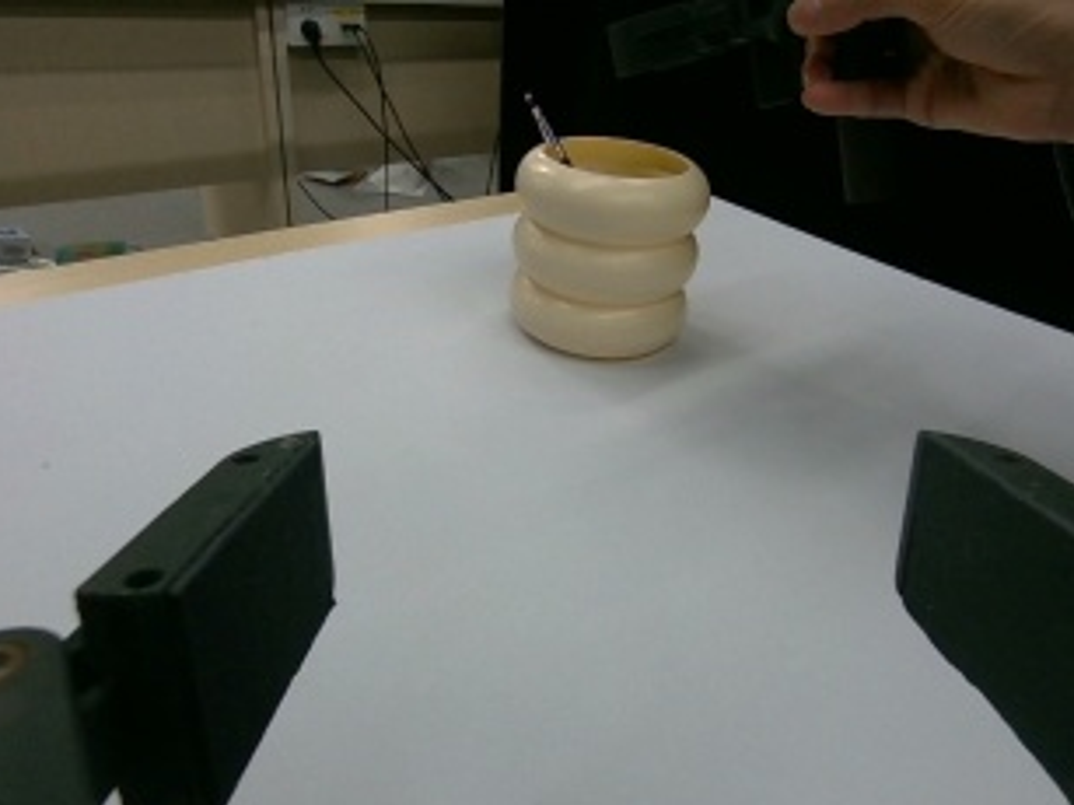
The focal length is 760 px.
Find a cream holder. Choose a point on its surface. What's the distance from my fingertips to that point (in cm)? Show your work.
Where the fingertips would meet: pixel (620, 470), depth ≈ 11.4 cm
Cream holder: pixel (613, 208), depth ≈ 36.5 cm
Ahead = object depth − fingertip depth = 36.5 − 11.4 = 25.1 cm
Right of the fingertips ≈ 1.8 cm
Down from the fingertips ≈ -10.9 cm
Straight-line distance = √(ahead² + right² + down²) = √(25.1² + 1.8² + (-10.9)²) = 27.4 cm
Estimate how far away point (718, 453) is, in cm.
35.7
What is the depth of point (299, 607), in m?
0.089
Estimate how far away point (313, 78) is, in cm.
159.2
